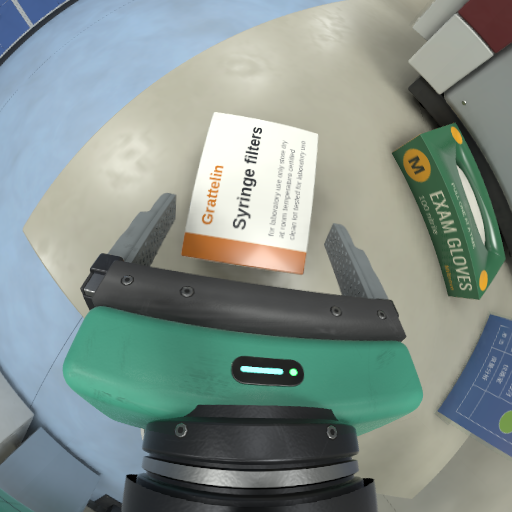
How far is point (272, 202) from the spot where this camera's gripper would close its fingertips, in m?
0.02

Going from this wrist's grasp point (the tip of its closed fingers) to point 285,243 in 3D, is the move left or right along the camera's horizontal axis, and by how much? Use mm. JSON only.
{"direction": "right", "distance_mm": 22}

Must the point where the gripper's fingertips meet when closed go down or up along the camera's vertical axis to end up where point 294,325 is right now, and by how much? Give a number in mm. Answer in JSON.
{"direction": "down", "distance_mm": 47}

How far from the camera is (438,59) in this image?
17.3cm

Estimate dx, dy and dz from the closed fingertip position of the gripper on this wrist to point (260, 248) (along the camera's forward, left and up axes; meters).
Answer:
(0.005, -0.004, -0.020)

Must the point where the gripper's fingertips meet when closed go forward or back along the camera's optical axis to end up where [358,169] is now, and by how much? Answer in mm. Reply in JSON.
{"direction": "forward", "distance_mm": 101}

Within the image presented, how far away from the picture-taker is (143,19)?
3.447 feet

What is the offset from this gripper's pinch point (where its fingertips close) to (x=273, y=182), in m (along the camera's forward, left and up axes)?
(0.008, -0.014, 0.029)

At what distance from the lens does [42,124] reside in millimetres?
944

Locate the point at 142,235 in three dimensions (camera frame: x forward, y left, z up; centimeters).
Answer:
(10.9, 5.7, 1.0)

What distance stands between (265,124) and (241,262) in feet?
0.37

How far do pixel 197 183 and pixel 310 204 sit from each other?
86mm

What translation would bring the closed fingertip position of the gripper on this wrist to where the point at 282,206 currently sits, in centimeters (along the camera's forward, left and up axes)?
(0.8, -2.1, 1.1)

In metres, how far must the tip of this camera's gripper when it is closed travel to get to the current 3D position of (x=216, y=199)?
0.03

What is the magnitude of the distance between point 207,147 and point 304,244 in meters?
0.10

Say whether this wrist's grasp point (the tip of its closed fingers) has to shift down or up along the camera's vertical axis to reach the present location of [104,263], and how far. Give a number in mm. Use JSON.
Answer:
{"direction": "down", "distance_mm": 29}

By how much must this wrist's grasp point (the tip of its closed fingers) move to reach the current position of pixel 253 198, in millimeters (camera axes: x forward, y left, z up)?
(6, 1, 16)

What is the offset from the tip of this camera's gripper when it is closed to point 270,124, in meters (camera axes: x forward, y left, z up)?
(0.010, -0.013, 0.082)

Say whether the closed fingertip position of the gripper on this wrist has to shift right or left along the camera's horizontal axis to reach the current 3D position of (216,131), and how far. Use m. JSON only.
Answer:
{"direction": "left", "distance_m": 0.030}

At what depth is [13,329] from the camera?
88.0cm
